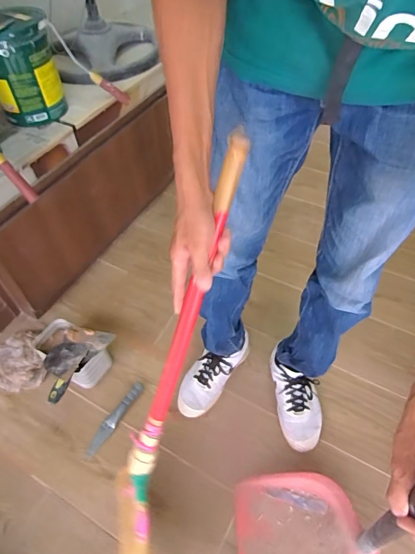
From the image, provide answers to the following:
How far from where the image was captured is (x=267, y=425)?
3.359ft

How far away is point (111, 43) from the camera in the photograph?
1.216 metres

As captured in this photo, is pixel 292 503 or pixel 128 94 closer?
pixel 292 503

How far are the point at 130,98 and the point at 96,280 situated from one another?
56.7 cm

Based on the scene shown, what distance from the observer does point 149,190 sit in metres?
1.383

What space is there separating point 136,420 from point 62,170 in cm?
68.4

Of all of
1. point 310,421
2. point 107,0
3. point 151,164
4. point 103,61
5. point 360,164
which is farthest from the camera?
point 107,0

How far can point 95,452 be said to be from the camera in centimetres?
94.1

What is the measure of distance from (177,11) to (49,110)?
73.7 centimetres

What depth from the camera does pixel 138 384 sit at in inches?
39.81

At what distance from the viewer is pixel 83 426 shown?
98.1 cm

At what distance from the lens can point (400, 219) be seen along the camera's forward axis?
552 mm

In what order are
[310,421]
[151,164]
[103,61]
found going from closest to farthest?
[310,421]
[103,61]
[151,164]

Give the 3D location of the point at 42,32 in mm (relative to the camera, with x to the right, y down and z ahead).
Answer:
(-387, -572, 900)

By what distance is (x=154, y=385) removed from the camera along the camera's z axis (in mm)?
1028

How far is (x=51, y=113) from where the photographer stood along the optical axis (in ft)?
3.315

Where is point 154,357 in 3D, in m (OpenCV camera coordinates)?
(-0.150, 0.228, 1.091)

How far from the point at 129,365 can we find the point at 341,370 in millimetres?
579

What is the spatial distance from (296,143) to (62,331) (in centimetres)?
81.8

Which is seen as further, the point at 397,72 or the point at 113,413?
the point at 113,413

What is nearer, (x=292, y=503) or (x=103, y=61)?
(x=292, y=503)

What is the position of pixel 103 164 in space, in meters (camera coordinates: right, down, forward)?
(-0.312, -0.335, 1.150)

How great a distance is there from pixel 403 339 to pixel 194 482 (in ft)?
2.209
